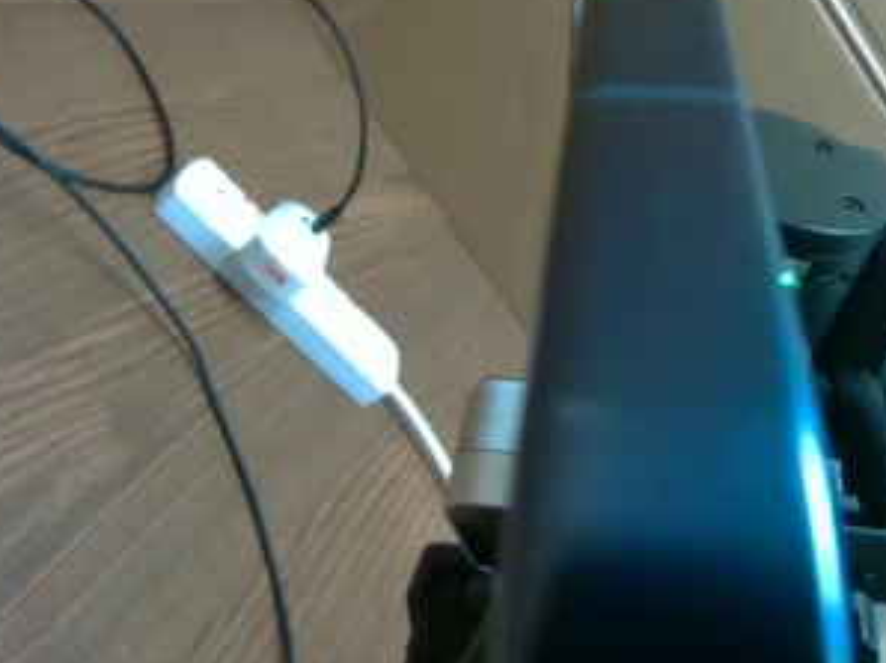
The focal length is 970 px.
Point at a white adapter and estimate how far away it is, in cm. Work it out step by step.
Location: (266, 248)
Edges: (185, 168), (397, 368)
Size in the image = sqrt((397 - 185)^2 + (368 - 168)^2) = 291 px
Actual size ≈ 20.2 cm
Depth = focal length * actual size / size in the image = 970 * 20.2 / 291 = 67.3 cm
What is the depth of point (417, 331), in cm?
82.6
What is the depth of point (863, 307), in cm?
25.0
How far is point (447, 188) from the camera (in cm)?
101.0
